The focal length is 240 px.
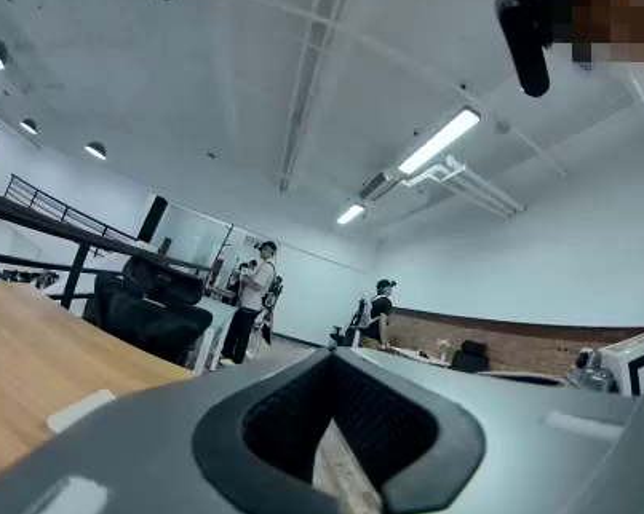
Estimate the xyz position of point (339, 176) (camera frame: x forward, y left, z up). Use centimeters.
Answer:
(431.5, -32.4, 150.8)

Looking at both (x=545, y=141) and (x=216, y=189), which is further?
(x=216, y=189)

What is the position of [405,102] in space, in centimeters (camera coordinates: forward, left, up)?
(232.0, -95.1, 174.9)

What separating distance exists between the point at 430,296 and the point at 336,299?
7.547 feet

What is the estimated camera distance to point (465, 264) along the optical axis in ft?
10.614

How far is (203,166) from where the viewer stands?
16.509 ft

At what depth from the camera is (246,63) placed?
2.411 meters

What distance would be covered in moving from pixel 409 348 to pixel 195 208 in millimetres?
5124

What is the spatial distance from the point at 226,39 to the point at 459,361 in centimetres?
484.9

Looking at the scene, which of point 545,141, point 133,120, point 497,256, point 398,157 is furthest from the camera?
point 133,120

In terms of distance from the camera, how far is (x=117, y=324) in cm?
83.3

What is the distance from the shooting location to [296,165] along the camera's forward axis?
4.175 meters

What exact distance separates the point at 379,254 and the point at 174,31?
18.847ft

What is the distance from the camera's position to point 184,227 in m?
5.116

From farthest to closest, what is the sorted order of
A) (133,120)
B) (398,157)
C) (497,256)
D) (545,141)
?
(133,120) > (398,157) > (497,256) > (545,141)

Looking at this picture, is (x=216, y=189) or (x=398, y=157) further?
(x=216, y=189)

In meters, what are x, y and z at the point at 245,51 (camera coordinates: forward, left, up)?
(2.245, 0.967, 2.461)

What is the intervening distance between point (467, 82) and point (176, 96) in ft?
14.284

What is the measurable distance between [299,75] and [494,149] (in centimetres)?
244.4

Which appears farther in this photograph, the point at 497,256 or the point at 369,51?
the point at 497,256

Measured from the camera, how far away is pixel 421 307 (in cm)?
388.6

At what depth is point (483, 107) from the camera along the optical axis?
5.406ft

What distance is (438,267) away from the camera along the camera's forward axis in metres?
3.759
